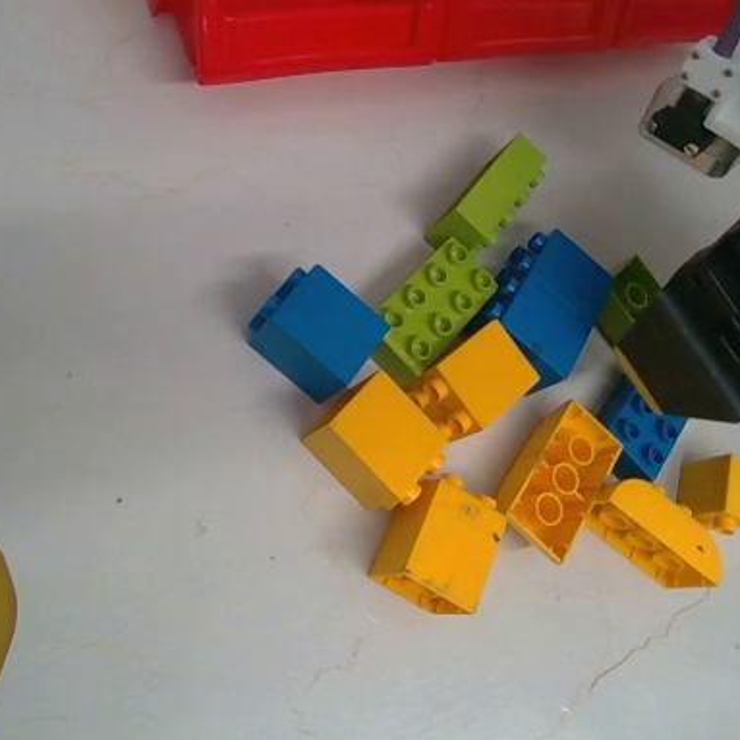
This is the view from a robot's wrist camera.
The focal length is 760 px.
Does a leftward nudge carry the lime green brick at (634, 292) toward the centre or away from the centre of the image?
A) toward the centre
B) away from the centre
A)
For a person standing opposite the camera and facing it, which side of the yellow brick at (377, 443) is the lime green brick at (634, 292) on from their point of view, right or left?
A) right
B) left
B)
